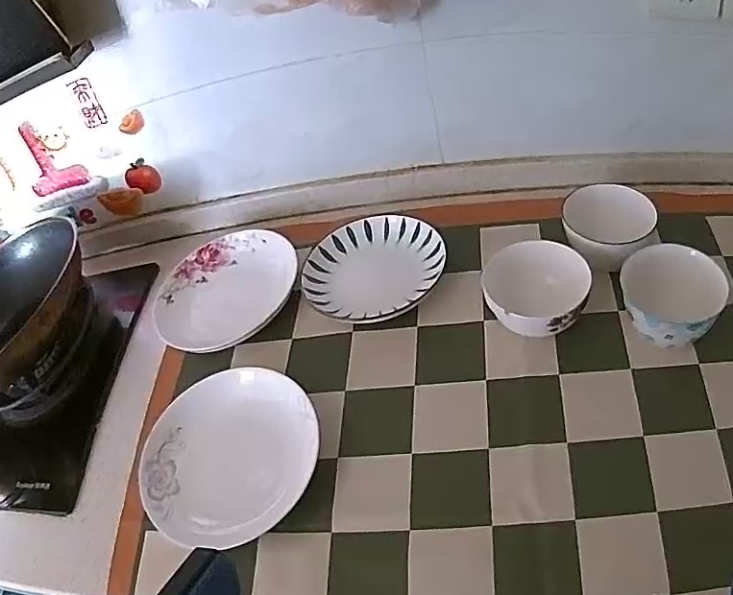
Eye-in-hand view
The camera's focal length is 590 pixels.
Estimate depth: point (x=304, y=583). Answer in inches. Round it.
20 inches.
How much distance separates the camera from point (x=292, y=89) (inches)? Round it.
29 inches.
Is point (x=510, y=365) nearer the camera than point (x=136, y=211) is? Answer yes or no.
Yes.
